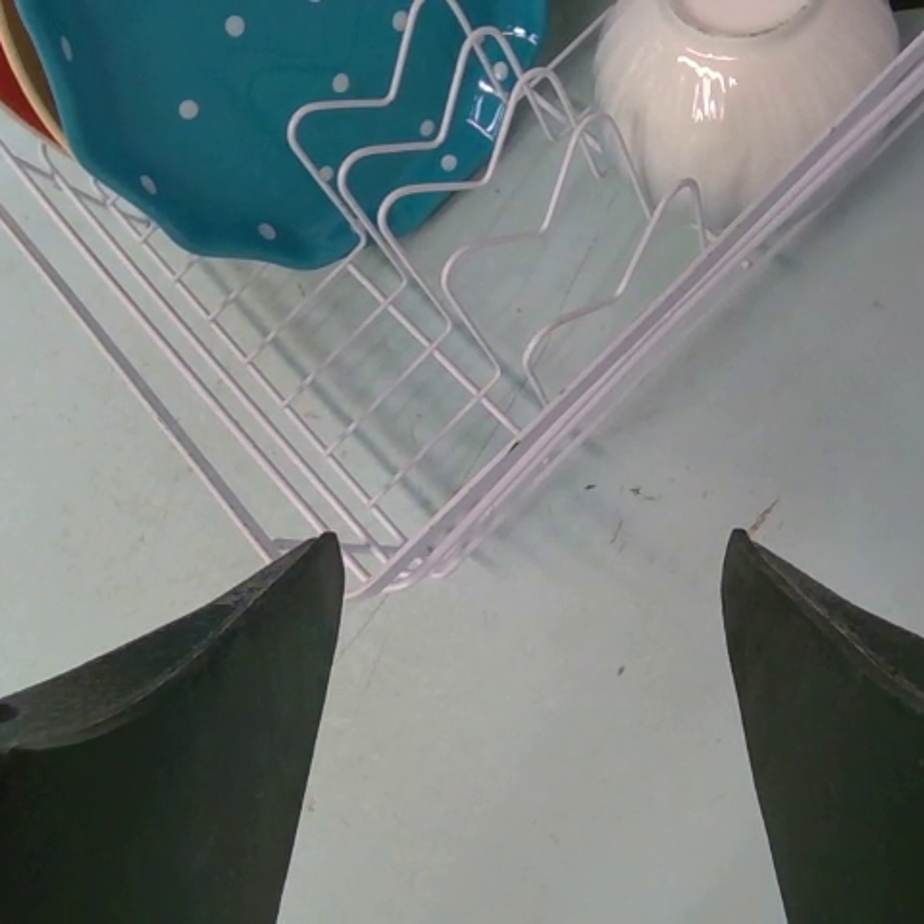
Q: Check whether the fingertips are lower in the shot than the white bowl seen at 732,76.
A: yes
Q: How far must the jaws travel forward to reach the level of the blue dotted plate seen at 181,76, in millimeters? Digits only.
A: 200
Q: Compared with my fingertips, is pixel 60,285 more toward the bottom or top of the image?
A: top
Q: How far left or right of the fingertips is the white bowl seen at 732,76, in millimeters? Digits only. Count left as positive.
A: -67
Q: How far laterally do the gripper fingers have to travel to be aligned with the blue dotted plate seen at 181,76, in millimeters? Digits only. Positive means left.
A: +120
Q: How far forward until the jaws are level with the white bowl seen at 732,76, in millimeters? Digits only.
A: 195
